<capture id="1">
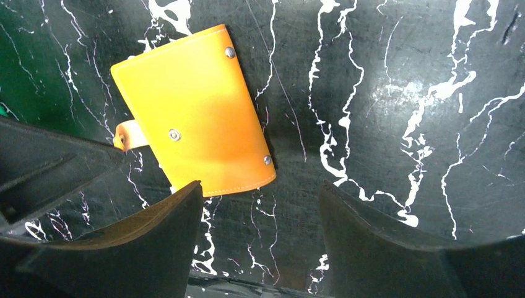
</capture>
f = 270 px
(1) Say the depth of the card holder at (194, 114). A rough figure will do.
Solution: 17 centimetres
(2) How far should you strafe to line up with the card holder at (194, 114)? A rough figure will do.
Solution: 4 centimetres left
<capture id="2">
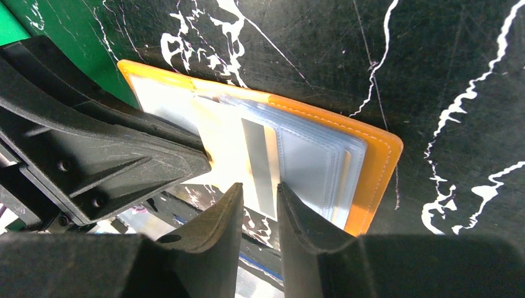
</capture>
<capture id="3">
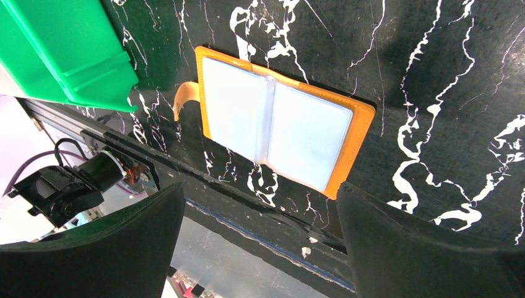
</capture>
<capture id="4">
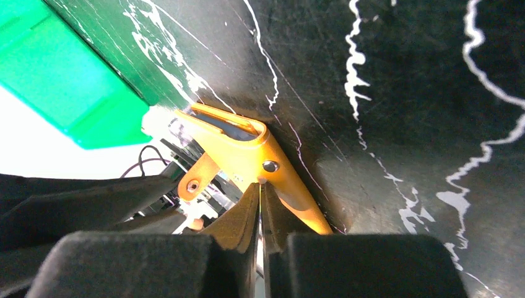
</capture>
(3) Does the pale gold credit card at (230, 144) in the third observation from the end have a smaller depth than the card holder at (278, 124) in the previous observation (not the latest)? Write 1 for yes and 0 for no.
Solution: 1
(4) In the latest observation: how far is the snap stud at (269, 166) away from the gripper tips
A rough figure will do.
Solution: 4 centimetres
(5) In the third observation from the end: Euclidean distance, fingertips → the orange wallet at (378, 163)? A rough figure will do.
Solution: 7 centimetres
